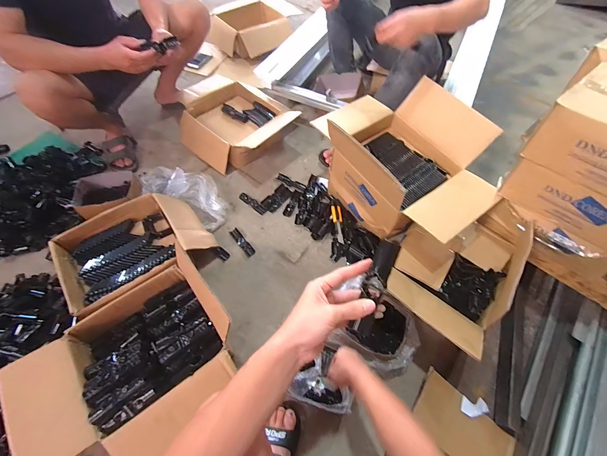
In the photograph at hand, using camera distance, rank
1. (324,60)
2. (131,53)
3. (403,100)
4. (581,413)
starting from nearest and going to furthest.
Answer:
(581,413), (131,53), (403,100), (324,60)

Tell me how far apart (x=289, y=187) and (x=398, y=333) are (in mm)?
660

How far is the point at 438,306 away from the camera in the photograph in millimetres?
749

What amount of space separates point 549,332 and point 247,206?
105.1 cm

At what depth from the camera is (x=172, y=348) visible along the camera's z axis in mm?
683

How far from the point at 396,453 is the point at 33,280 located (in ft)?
3.605

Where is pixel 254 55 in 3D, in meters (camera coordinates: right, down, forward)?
(-0.271, -0.954, 1.575)

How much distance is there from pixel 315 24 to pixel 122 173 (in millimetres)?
1199

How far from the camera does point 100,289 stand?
2.745ft

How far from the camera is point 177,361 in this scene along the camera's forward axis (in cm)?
69.7

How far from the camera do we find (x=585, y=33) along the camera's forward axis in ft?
5.213

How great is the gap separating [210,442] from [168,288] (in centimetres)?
62.0

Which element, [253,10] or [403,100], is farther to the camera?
[253,10]

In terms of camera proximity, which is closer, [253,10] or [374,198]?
[374,198]

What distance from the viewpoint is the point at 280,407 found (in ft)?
2.450

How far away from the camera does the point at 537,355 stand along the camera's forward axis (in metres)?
0.815

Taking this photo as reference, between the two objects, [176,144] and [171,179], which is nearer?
[171,179]

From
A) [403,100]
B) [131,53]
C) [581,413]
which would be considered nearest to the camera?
[581,413]

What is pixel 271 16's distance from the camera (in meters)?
1.646

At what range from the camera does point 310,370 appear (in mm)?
773

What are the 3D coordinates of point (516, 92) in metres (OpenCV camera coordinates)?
(1.088, -0.690, 1.456)

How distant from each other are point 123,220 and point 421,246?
0.975 m

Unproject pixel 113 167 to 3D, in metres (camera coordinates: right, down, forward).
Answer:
(-0.769, -0.243, 1.153)
